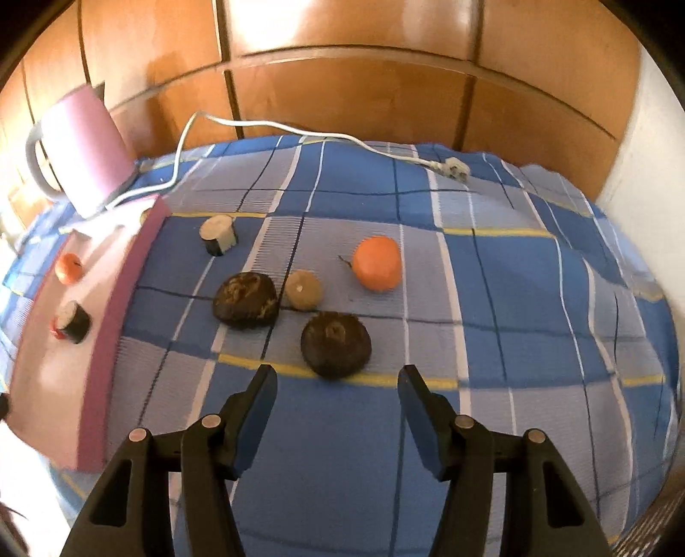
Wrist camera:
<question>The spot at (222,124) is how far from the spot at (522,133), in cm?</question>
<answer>53.4 cm</answer>
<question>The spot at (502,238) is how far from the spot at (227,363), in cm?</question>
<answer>26.6 cm</answer>
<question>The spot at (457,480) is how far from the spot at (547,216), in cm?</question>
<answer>37.8 cm</answer>
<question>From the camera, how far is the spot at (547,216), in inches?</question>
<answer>10.5 in</answer>
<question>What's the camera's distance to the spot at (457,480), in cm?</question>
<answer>5.0 cm</answer>
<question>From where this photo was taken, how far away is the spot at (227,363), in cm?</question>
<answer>16.4 cm</answer>
